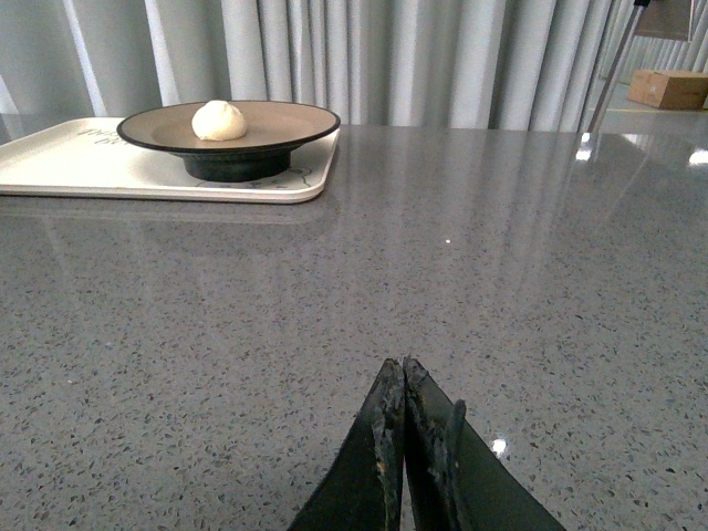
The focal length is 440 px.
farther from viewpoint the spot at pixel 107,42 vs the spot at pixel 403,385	spot at pixel 107,42
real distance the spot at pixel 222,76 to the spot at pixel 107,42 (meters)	0.171
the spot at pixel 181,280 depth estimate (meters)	0.290
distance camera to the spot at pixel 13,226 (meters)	0.359
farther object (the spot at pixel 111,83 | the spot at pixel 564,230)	spot at pixel 111,83
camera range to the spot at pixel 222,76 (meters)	0.676
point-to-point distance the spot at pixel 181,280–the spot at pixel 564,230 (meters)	0.302
